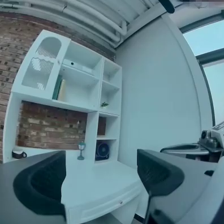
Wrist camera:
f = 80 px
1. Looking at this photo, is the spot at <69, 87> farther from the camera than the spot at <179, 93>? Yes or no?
Yes.
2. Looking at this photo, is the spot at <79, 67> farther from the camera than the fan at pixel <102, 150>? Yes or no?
No.
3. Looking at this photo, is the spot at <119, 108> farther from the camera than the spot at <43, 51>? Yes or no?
Yes.
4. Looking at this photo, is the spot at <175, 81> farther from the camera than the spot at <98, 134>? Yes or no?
No.
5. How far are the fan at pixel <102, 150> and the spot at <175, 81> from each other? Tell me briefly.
105.4 cm
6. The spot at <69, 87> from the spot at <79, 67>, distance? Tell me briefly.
Around 27.8 cm, point to point.
